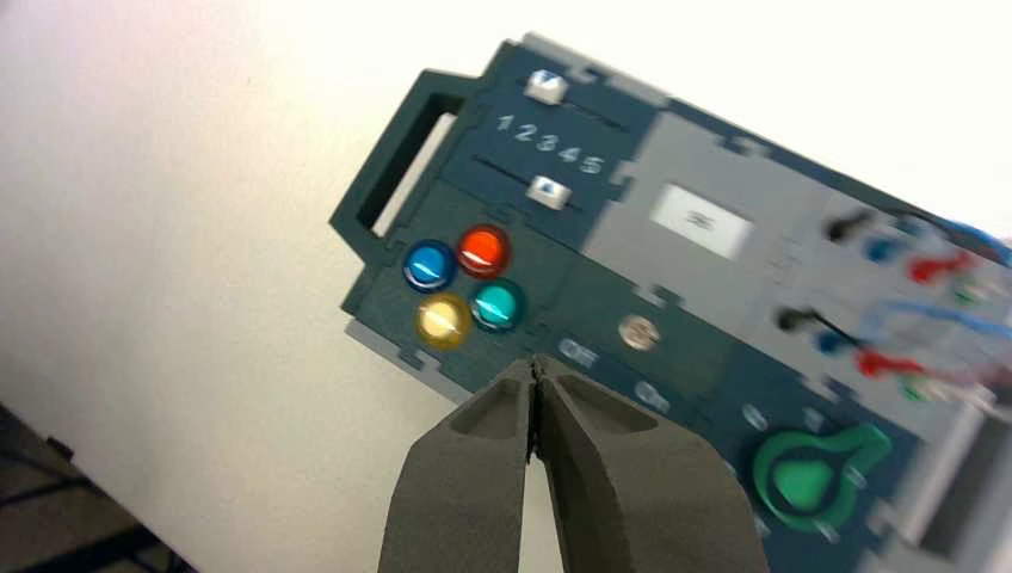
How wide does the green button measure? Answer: 2.7 cm
